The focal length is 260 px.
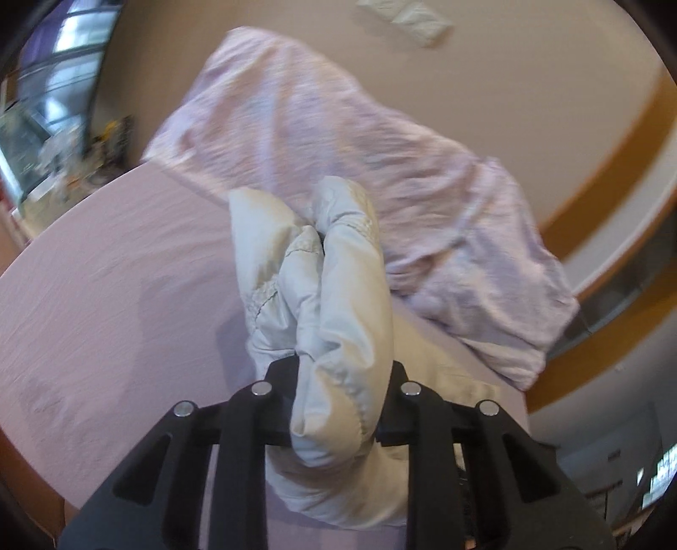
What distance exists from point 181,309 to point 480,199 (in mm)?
540

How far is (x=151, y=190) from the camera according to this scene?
315mm

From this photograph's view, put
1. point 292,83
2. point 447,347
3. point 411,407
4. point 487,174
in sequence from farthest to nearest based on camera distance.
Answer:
point 447,347
point 487,174
point 292,83
point 411,407

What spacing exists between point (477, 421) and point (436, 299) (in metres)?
0.478

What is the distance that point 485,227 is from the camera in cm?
47.4

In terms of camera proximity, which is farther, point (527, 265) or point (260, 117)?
point (527, 265)

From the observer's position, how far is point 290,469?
7.4cm

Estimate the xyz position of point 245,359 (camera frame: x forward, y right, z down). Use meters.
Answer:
(0.271, -0.104, 0.094)

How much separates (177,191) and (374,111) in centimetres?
34.7

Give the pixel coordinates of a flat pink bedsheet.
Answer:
(105, 275)

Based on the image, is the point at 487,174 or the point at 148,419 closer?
the point at 148,419

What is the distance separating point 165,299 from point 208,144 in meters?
0.279

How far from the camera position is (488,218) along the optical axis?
0.470 metres

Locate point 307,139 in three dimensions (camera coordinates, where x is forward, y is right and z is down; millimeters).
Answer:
(371, -47, -217)

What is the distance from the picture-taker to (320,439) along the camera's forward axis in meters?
0.060

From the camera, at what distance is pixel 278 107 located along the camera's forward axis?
0.352 metres

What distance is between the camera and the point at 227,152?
0.376 metres

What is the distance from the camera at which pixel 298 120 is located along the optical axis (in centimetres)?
36.0
